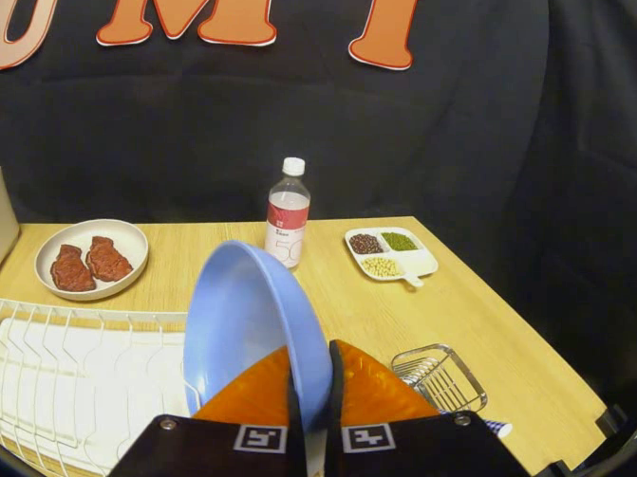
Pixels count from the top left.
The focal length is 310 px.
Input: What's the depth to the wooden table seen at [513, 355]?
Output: 34.8 cm
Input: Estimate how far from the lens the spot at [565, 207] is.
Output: 64.3 cm
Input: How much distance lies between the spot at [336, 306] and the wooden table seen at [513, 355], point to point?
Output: 27.3 cm
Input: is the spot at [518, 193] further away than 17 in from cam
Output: yes
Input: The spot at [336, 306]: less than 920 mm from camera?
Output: yes
